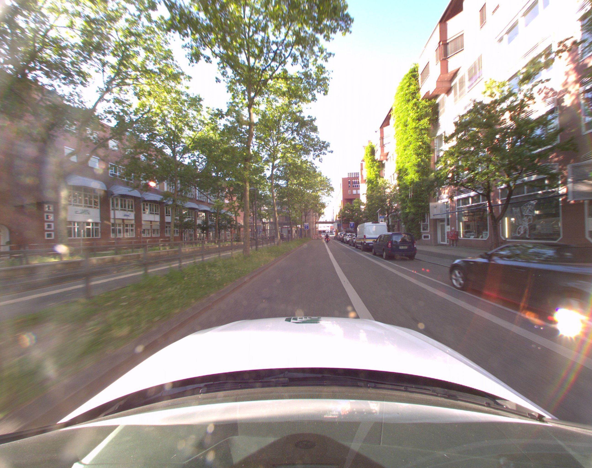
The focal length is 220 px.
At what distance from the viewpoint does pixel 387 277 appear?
298 inches

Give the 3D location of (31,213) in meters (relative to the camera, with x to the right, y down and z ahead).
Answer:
(-27.81, -2.01, 22.94)

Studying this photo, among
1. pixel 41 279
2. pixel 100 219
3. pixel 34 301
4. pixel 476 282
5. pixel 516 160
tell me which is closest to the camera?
pixel 41 279

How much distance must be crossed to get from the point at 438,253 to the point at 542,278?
11888 millimetres

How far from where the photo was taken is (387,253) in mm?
12481

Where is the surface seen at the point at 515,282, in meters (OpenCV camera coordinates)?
(4.18, 0.96, 4.31)

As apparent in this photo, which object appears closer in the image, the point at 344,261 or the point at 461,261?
the point at 461,261

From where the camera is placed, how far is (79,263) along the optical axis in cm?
1205

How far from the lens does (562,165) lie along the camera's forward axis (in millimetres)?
11590

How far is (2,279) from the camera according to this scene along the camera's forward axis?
8.69 m

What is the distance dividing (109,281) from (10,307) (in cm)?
204

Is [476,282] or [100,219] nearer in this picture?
[476,282]

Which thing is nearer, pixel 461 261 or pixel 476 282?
pixel 476 282

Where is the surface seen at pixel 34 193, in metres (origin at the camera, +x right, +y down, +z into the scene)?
(-27.01, -3.93, 22.50)

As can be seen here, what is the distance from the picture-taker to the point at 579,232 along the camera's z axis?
10918mm

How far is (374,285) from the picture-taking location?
6399mm

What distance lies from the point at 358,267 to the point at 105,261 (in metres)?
15.0

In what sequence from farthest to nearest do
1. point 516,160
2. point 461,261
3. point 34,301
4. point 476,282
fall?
point 516,160, point 461,261, point 476,282, point 34,301

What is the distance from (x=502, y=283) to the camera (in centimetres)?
466

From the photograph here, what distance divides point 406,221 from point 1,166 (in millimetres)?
42056

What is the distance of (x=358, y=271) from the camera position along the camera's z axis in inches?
350

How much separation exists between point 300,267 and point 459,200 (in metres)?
18.7

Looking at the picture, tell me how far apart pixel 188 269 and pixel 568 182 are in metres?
16.4
